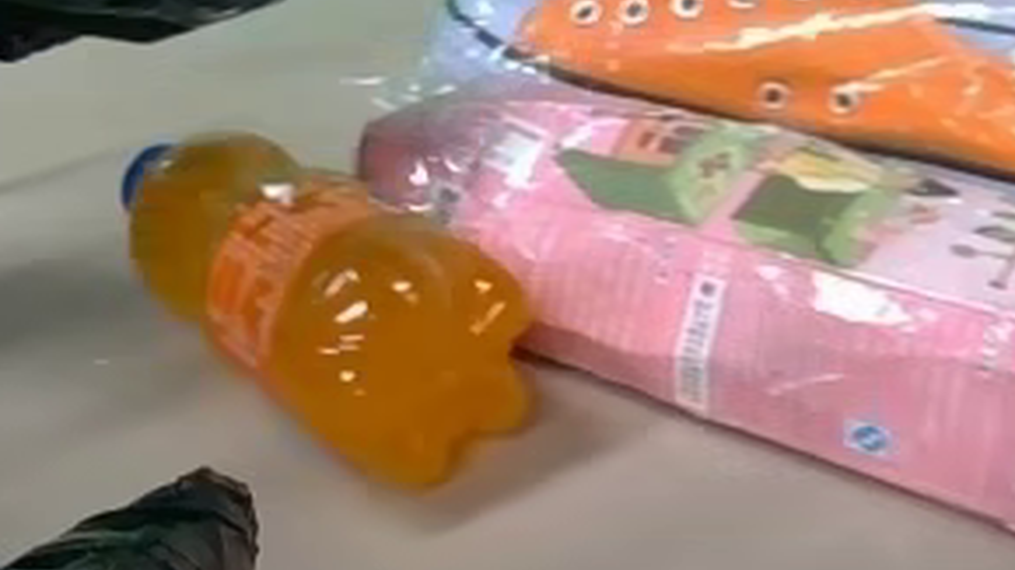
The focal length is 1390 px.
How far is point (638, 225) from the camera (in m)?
0.347
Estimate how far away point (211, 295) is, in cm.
34.6
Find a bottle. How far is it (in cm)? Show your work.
Pixel: (369, 319)
Endpoints: (257, 376), (396, 210)
Apparent size = sqrt((396 - 257)^2 + (376 - 210)^2) = 217 px
Physical size ≈ 5.2 cm
Distance = focal length * physical size / apparent size = 1390 * 5.2 / 217 = 33.3 cm
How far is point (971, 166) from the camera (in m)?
0.393
